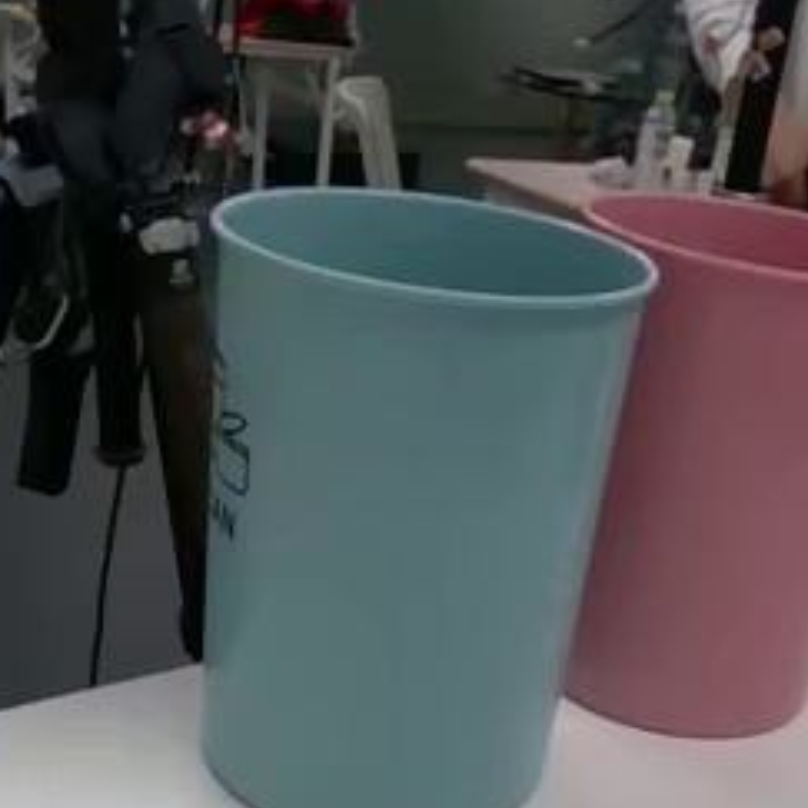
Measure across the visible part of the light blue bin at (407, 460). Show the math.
Physical size ≈ 13.0 cm
Opposite edges: (211, 514), (594, 521)
Apparent size = √((594 - 211)² + (521 - 514)²) = 383 px
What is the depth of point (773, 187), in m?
1.214
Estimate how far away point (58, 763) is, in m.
0.490
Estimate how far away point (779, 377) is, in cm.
49.6
